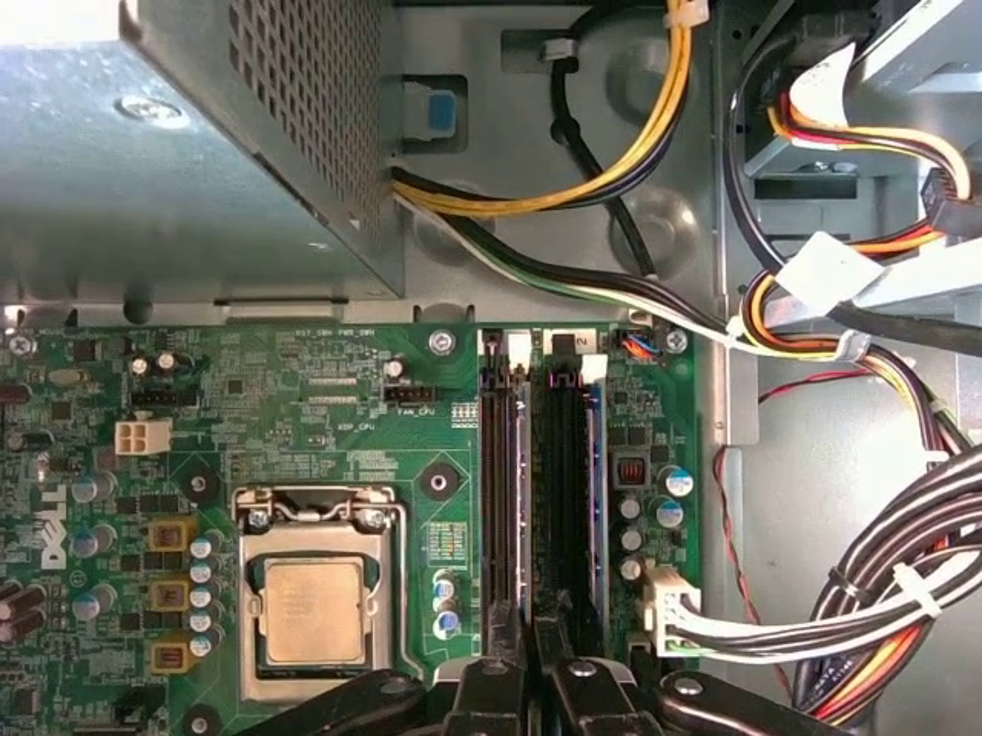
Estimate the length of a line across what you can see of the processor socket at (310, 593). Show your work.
True size ≈ 4.7 cm
Edge pixels: (240, 596), (396, 590)
Size in the image = sqrt((396 - 240)^2 + (596 - 590)^2) = 156 px
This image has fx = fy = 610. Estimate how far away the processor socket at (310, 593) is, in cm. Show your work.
Distance from the camera = focal length * true size / size in the image = 610 * 4.7 / 156 = 18.4 cm
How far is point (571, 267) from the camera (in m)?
0.202
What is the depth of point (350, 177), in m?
0.128
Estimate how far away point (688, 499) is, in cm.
18.5
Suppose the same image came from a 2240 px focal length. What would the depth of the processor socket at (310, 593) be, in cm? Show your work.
Distance from the camera = focal length * true size / size in the image = 2240 * 4.7 / 156 = 67.5 cm
